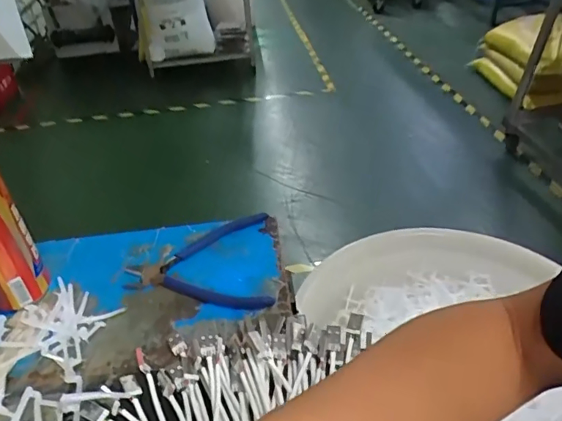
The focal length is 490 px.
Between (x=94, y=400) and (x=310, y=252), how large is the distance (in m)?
1.424

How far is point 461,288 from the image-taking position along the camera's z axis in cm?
93.6

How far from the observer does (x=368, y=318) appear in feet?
2.889

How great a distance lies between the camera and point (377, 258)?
99.4 cm

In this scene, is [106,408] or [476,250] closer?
[106,408]

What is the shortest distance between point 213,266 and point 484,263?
2.147ft

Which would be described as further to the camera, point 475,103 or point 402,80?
point 402,80

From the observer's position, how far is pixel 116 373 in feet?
1.283

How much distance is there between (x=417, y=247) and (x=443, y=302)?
5.31 inches

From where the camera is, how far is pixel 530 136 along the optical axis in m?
2.074

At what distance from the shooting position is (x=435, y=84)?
2746 mm

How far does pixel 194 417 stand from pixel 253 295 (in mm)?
120

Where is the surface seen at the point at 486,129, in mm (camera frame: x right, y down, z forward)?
(932, -365, 2265)

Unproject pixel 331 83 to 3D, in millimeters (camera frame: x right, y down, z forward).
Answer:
(280, -706, 2753)

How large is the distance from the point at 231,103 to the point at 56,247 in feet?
7.635

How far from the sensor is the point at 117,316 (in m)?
0.435

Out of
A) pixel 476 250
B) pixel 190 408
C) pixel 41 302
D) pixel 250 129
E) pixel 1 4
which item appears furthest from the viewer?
pixel 250 129

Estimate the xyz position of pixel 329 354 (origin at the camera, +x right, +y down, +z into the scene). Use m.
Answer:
(0.038, 0.113, 0.388)

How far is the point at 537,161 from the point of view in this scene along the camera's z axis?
201.0cm

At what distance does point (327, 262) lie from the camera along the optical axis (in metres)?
1.004

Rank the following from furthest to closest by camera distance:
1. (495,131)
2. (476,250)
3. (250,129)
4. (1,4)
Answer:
(250,129), (495,131), (476,250), (1,4)

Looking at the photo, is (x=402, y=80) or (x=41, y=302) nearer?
(x=41, y=302)

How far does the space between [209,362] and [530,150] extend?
201.6 centimetres
